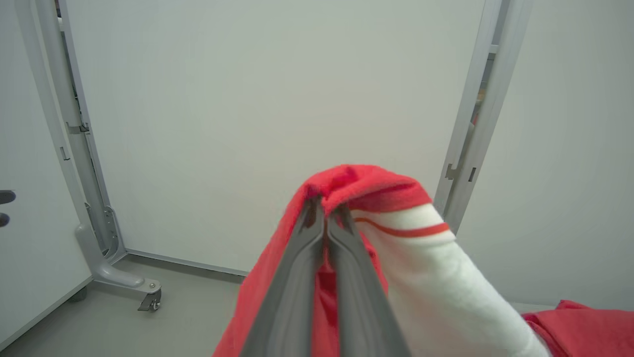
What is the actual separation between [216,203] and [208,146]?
171 millimetres

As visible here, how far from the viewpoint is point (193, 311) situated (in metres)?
0.74

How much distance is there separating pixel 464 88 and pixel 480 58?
0.201 ft

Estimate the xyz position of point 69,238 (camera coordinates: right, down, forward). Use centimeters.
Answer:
(-70.2, 12.1, 64.8)

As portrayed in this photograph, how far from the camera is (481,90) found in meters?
0.51

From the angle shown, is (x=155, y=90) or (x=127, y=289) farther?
(x=127, y=289)

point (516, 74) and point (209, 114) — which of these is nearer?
point (516, 74)

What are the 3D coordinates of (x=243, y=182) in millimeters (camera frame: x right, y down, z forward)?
(-208, -39, 680)

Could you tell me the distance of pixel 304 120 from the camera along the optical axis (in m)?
0.59

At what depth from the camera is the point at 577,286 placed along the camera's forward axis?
25.48 inches

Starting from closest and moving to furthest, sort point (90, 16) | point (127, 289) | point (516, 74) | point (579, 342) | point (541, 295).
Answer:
point (579, 342) → point (516, 74) → point (90, 16) → point (541, 295) → point (127, 289)

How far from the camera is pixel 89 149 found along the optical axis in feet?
2.34

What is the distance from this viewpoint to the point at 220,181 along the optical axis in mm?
691

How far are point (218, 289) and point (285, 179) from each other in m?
0.48

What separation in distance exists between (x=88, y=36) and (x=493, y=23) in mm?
950

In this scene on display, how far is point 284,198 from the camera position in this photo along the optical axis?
67.7 cm

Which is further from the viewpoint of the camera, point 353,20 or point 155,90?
point 155,90

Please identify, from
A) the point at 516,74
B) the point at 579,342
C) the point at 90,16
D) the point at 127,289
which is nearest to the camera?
the point at 579,342

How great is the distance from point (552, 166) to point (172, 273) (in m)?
1.19

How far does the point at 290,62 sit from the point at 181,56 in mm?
274

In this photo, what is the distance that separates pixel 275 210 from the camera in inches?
27.48

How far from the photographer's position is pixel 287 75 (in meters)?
0.55

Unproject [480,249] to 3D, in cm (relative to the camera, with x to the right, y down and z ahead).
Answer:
(44.7, 14.6, 64.9)
